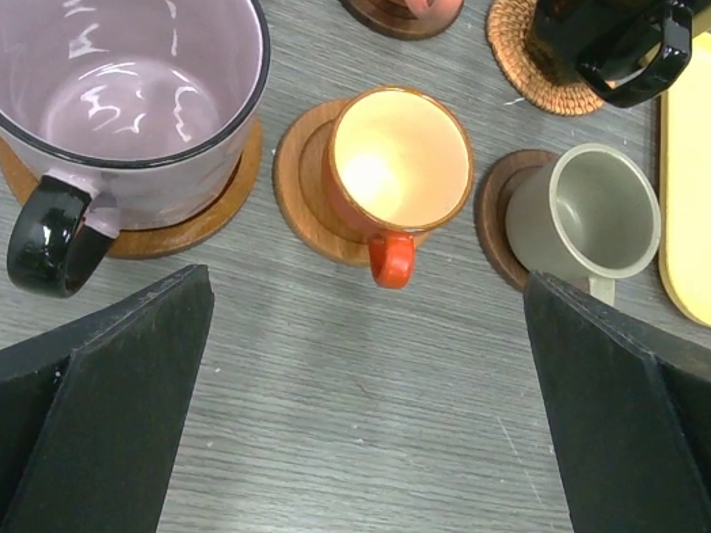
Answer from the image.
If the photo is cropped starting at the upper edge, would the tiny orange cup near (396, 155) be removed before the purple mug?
No.
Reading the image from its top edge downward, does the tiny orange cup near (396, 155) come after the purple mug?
Yes.
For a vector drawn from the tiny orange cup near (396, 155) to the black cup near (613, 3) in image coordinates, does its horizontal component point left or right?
Right.
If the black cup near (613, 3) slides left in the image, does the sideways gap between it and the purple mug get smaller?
Yes.
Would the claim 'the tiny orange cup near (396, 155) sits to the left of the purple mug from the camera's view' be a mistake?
Yes.
